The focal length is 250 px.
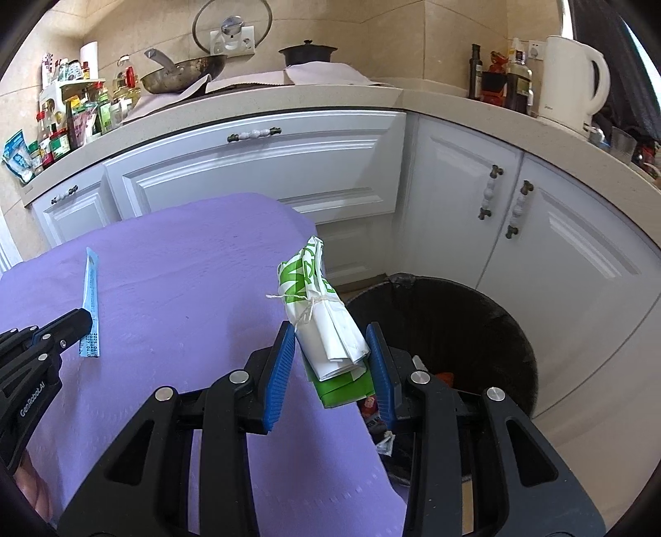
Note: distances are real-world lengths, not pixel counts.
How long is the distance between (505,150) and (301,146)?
44.3 cm

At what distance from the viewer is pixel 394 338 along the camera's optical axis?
0.373 m

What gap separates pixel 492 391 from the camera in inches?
2.51

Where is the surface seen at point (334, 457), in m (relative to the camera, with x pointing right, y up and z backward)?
(0.002, -0.107, -0.114)

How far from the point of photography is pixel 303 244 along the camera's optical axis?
28.6cm

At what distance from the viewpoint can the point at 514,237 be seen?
0.394m

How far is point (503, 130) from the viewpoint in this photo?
12.77 inches

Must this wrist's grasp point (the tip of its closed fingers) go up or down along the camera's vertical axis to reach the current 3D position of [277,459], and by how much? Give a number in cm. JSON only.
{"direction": "down", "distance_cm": 7.4}

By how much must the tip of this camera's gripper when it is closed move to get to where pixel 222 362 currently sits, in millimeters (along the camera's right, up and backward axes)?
(-80, -32, -34)

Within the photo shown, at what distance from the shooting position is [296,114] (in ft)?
1.629

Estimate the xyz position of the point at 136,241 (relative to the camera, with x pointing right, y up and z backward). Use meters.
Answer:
(-0.285, 0.038, -0.291)

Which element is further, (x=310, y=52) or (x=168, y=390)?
(x=310, y=52)

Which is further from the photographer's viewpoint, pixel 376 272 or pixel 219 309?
pixel 376 272

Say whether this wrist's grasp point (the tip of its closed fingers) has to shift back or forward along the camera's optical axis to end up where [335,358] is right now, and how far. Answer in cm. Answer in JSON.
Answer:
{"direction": "back", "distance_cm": 2.7}

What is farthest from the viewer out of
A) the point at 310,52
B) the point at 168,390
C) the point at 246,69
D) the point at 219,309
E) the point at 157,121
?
the point at 246,69

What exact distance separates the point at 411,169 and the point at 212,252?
0.599m

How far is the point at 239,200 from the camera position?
1.231 feet

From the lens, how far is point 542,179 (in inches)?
11.76

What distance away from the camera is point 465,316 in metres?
0.327

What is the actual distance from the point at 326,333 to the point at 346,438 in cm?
7.3

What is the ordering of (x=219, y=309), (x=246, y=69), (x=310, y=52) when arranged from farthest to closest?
(x=246, y=69) > (x=310, y=52) > (x=219, y=309)

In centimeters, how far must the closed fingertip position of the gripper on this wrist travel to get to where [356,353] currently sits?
2.8

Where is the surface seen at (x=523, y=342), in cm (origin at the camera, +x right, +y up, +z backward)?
(24.2, -9.6, -24.5)

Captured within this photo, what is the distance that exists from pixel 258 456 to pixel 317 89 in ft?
2.132

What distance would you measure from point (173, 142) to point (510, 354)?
0.721 metres

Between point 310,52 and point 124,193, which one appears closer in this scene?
point 124,193

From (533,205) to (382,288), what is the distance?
1.037 feet
